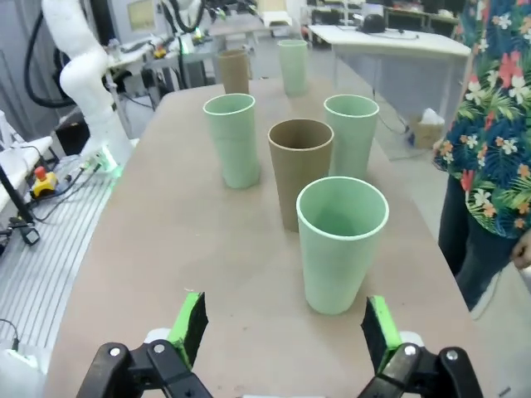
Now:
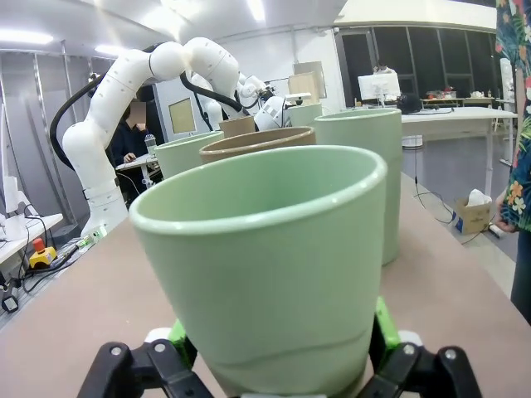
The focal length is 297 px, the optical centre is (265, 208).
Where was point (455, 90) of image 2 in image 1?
[422, 4]
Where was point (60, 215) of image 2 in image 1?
[50, 139]
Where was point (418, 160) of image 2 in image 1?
[377, 67]
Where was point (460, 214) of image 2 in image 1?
[413, 129]
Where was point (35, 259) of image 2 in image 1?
[38, 187]
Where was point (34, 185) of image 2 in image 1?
out of view
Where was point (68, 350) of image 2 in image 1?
[159, 265]
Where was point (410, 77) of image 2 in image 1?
out of view
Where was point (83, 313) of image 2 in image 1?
[153, 235]
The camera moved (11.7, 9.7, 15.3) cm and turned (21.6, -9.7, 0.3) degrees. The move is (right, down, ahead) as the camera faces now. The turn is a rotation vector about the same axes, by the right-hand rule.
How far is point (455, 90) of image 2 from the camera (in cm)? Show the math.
Same point in image 1: (422, 4)
Lens distortion: too large to triangulate
Depth ≈ 538.2 cm
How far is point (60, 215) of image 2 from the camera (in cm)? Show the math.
Same point in image 1: (50, 139)
Lens distortion: too large to triangulate
Depth ≈ 100.8 cm
